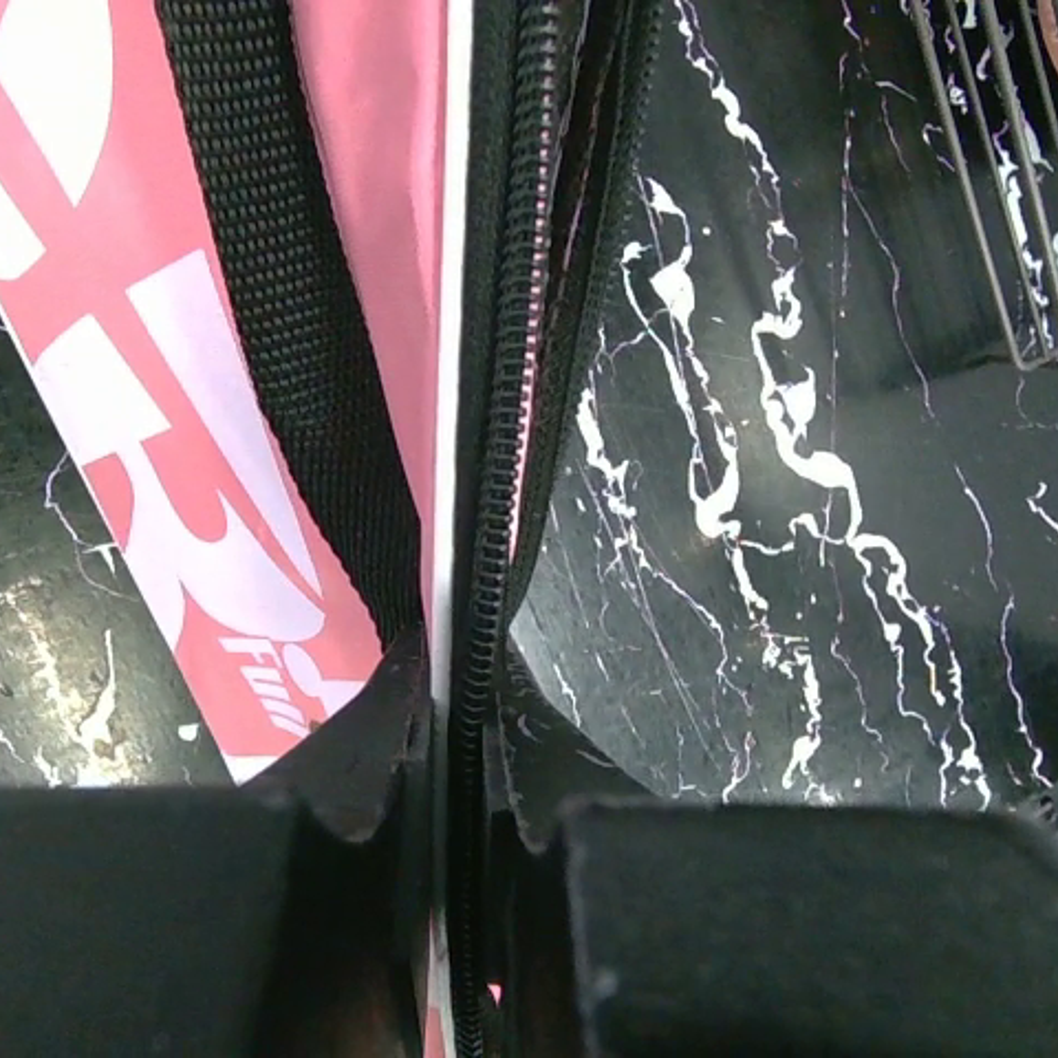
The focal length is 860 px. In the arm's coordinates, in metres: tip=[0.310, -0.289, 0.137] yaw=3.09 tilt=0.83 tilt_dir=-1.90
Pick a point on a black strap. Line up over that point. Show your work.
Black strap: at (256, 186)
Where the gripper would land: (347, 569)
Error right in the picture ≈ -0.034 m
Error up in the picture ≈ 0.074 m
Picture right, in the arm's axes = (cos(yaw), sin(yaw)) = (cos(3.09), sin(3.09)) = (-0.999, 0.052)
Picture up, in the arm's axes = (-sin(yaw), cos(yaw)) = (-0.052, -0.999)
Move = error right × picture right + error up × picture up = -0.034 × (-0.999, 0.052) + 0.074 × (-0.052, -0.999) = (0.030, -0.076) m
Goal = tip + move = (0.310, -0.289) + (0.030, -0.076) = (0.340, -0.365) m
Length of the move = √(0.030² + (-0.076)²) = 0.082 m
Lined up to begin with (within 0.02 m)? 0.082 ≥ 0.02, so no
